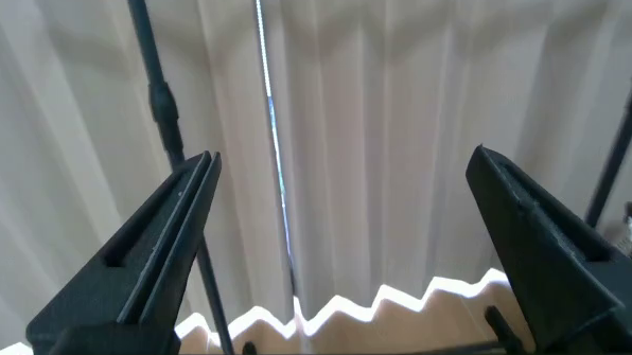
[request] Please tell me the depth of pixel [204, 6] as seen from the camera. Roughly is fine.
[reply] 659 mm
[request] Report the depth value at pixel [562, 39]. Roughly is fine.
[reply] 736 mm
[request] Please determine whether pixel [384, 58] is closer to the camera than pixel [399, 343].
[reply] yes
